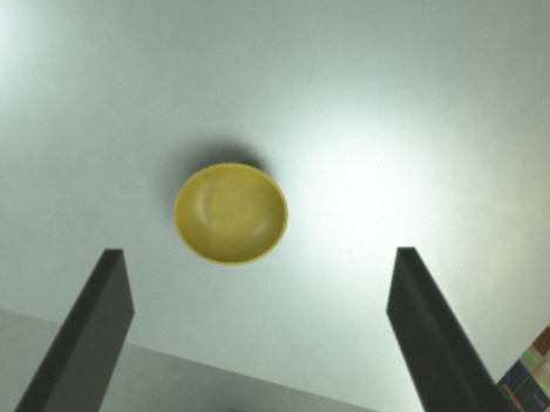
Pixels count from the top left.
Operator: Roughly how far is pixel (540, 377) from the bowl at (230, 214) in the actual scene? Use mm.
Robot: 523 mm
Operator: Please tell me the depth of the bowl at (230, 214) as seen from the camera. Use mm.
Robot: 417 mm
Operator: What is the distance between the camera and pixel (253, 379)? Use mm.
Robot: 1412 mm
